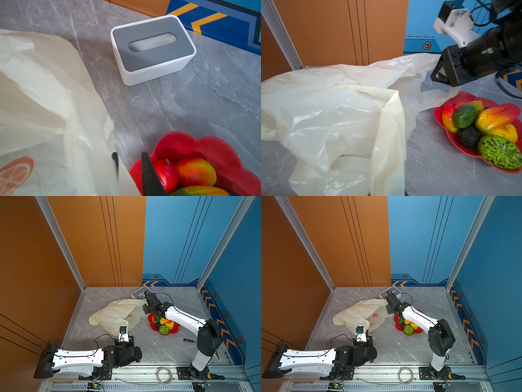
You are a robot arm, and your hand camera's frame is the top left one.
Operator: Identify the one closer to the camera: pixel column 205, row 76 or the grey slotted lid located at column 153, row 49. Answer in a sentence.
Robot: I'd say the grey slotted lid located at column 153, row 49.
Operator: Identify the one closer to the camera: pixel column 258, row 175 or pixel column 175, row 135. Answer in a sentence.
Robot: I'd say pixel column 175, row 135.
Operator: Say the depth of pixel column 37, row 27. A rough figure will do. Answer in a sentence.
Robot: It's 32 cm away.
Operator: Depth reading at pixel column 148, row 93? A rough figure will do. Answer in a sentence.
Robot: I'd estimate 28 cm.
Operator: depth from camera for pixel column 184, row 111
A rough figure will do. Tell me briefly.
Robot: Roughly 27 cm.
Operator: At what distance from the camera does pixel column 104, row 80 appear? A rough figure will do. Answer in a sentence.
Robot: I'd say 28 cm.
